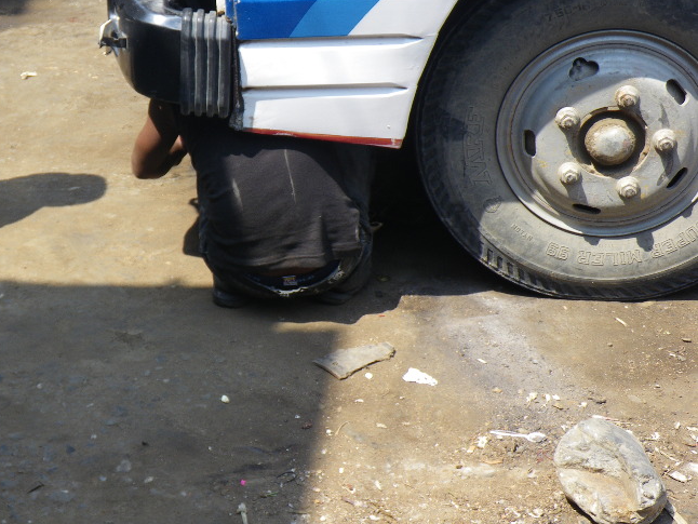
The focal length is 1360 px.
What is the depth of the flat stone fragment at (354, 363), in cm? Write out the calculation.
Endpoints: (325, 371), (387, 343)
Physical span ≈ 14.2 cm
Span in the image = sqrt((387 - 325)^2 + (371 - 343)^2) = 68 px
Depth = focal length * physical span / span in the image = 1360 * 14.2 / 68 = 284.0 cm
